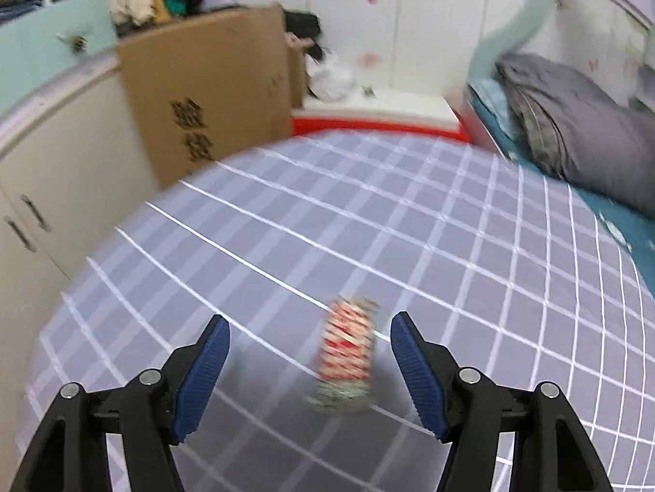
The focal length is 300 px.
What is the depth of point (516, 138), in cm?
85.0
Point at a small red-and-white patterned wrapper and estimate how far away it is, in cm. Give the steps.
Pixel: (347, 355)
Edge pixels: (320, 350), (371, 359)
Apparent size = sqrt((371 - 320)^2 + (359 - 350)^2) = 52 px
Physical size: about 2.6 cm
Distance = focal length * physical size / apparent size = 300 * 2.6 / 52 = 15.0 cm
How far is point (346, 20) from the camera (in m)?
1.06
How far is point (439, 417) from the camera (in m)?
0.06
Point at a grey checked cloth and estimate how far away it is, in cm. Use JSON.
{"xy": [405, 215], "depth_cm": 22.1}
